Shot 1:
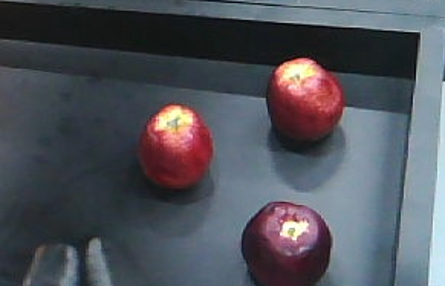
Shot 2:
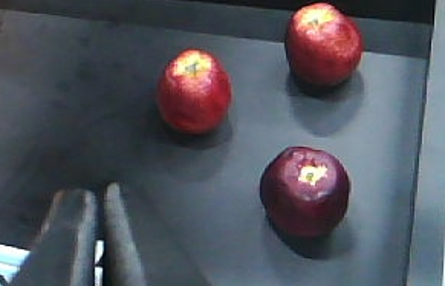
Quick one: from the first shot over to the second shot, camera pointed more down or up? down
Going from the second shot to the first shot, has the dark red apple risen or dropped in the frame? dropped
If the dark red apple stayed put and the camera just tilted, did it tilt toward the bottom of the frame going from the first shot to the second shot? yes
